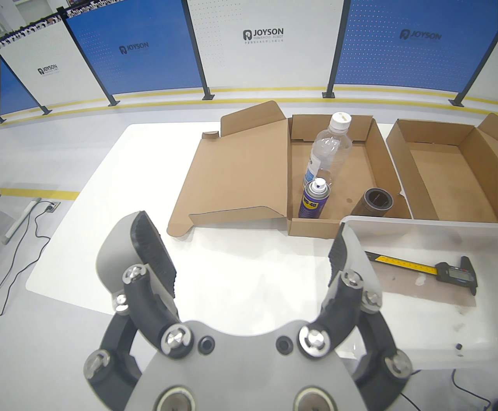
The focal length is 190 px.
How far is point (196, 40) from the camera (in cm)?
187.9
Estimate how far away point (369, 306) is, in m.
0.08
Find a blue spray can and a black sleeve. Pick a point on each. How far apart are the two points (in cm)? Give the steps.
Blue spray can: at (314, 200), depth ≈ 32.8 cm
Black sleeve: at (375, 202), depth ≈ 34.9 cm
Offset in the image plane ≈ 12.7 cm
Depth offset = 34.9 - 32.8 = 2.1 cm
Total distance = √(offset in the image plane² + depth offset²) = √(12.7² + 2.1²) = 12.9 cm
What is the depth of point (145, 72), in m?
2.21
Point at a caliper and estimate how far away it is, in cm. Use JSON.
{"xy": [420, 266], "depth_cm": 31.9}
